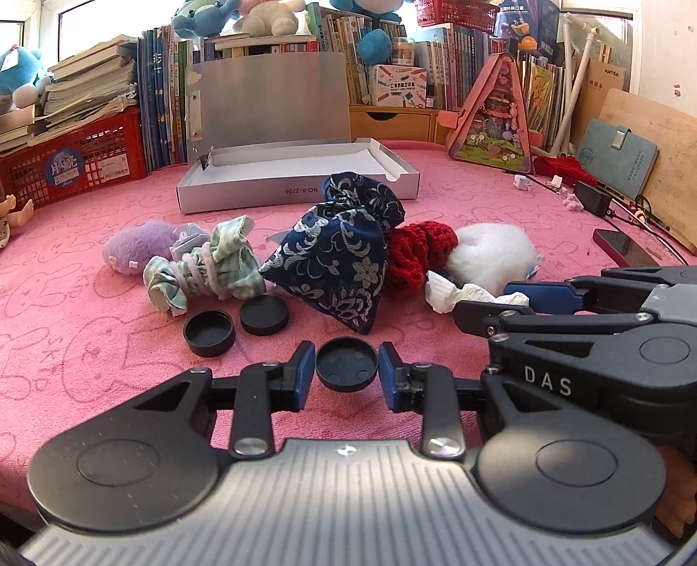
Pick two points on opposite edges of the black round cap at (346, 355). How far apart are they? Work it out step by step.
True size ≈ 2.9 cm
Opposite edges: (346, 336), (346, 392)
Size in the image = 392 - 336 = 56 px
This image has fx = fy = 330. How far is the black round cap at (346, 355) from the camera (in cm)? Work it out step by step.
Distance from the camera = focal length * true size / size in the image = 330 * 2.9 / 56 = 17.1 cm
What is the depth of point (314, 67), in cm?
53.0
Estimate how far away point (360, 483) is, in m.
0.050
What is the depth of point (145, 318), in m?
0.201
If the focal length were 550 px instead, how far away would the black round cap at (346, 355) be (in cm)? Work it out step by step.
Distance from the camera = focal length * true size / size in the image = 550 * 2.9 / 56 = 28.5 cm
